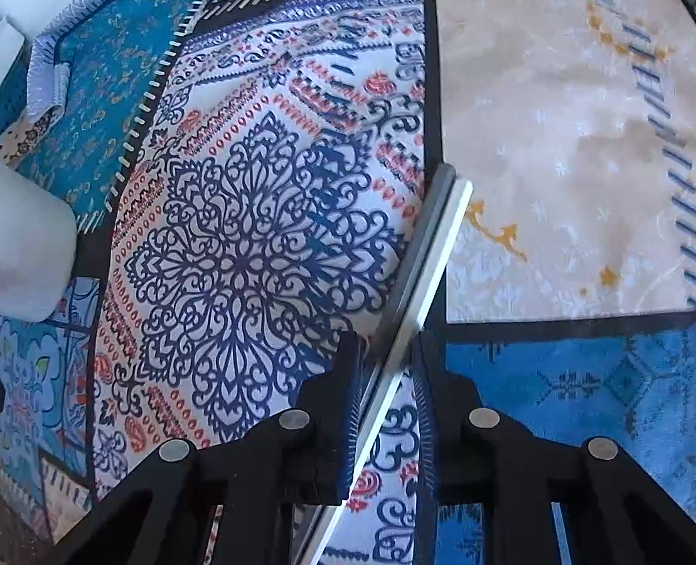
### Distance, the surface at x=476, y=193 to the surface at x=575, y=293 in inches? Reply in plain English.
About 2.0 inches.

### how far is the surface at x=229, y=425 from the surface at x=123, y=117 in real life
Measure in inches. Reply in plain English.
8.2 inches or so.

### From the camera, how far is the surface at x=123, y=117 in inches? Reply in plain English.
The surface at x=123, y=117 sits about 8.4 inches away.

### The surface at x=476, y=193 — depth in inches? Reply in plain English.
Approximately 5.2 inches.

